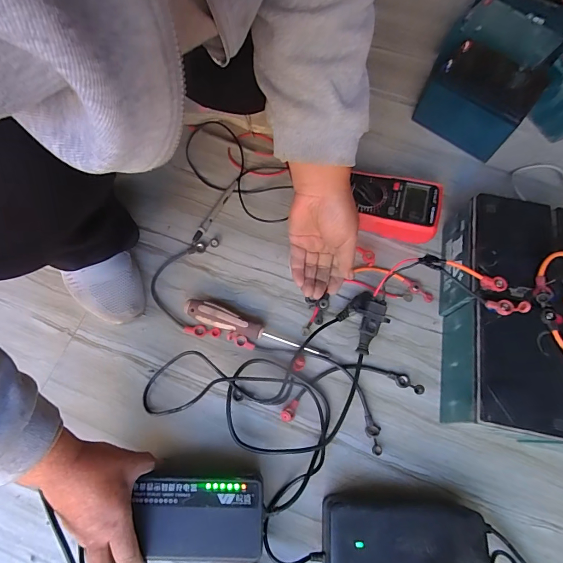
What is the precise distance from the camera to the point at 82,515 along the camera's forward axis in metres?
0.31

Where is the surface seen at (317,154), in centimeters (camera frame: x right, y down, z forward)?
(3.2, -12.2, 36.2)

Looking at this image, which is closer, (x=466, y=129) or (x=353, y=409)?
(x=353, y=409)

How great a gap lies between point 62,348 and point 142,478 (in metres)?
0.22

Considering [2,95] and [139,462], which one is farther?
[139,462]

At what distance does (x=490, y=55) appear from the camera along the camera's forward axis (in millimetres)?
602

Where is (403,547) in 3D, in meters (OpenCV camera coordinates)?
(0.127, 0.282, 0.373)

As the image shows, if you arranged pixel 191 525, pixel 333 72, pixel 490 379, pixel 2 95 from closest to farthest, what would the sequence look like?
pixel 2 95 < pixel 333 72 < pixel 191 525 < pixel 490 379

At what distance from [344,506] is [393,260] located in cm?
34.4

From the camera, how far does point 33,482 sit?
11.43 inches

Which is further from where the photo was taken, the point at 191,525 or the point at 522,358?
the point at 522,358

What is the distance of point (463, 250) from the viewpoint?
0.50 meters

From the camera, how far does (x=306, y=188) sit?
1.274 feet

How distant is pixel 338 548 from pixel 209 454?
7.00 inches

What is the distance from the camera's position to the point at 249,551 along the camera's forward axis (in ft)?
1.16

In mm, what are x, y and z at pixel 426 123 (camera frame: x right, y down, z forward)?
(239, -262, 644)

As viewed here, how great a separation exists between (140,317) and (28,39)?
435 millimetres

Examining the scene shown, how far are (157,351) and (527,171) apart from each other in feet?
2.20

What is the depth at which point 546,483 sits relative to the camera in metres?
0.46

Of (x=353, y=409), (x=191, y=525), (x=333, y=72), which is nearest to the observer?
(x=333, y=72)

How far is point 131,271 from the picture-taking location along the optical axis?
49.2cm

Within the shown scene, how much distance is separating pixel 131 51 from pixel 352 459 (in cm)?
46.0

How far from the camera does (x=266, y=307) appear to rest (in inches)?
20.43
